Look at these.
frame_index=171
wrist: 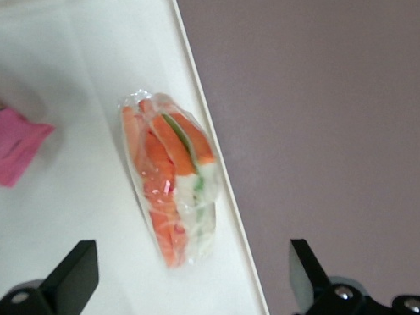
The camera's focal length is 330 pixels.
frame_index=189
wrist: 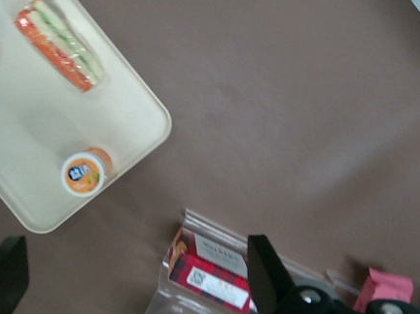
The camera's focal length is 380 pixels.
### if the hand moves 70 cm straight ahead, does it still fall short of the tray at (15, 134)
nope

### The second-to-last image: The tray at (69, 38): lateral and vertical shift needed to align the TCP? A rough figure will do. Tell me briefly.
Adjust 11 cm left and 11 cm up.

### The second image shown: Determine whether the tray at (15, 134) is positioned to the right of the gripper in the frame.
nope

